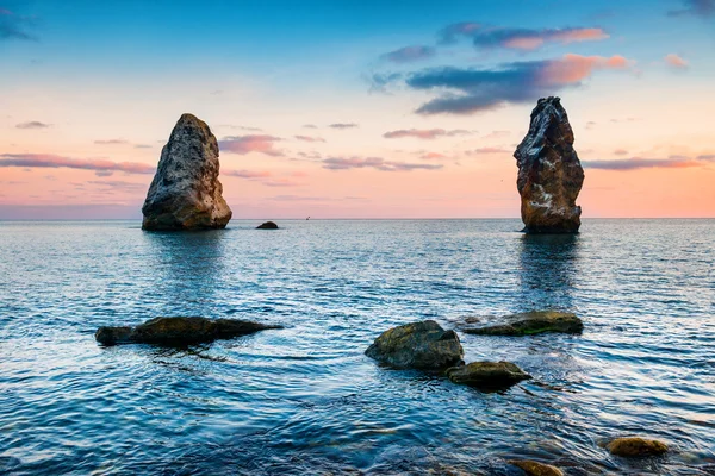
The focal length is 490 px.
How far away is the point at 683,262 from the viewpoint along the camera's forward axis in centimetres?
5853

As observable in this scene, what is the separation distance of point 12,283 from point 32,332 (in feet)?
71.4

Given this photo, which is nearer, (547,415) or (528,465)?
(528,465)

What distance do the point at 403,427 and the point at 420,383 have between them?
12.4 feet

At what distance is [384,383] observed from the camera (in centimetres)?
1600

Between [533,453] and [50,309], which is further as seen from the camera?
[50,309]

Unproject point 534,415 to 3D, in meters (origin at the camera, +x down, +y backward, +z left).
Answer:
(4.75, -12.97, -4.72)

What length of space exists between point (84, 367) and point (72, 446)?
7195 millimetres

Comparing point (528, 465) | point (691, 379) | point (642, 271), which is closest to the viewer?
point (528, 465)

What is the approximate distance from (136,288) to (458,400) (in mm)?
31682

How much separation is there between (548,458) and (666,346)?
13.4 m

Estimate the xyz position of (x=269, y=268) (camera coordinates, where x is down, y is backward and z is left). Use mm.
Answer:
(3414, -54594, 9839)

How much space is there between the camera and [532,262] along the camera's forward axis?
2271 inches

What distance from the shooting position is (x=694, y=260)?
61.8 m

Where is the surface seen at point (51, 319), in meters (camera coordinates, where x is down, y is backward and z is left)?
(4.40, -26.17, 16.46)

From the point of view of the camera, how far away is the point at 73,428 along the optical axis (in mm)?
12195

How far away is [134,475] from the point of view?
981 cm

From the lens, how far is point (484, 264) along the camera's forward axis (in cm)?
5722

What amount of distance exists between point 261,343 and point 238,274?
27.9m

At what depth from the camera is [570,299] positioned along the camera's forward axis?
3375 cm

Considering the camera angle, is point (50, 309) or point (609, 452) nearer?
point (609, 452)

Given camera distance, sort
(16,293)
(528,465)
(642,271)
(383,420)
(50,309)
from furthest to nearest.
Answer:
(642,271) > (16,293) > (50,309) > (383,420) > (528,465)

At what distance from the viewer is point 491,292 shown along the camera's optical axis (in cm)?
3697
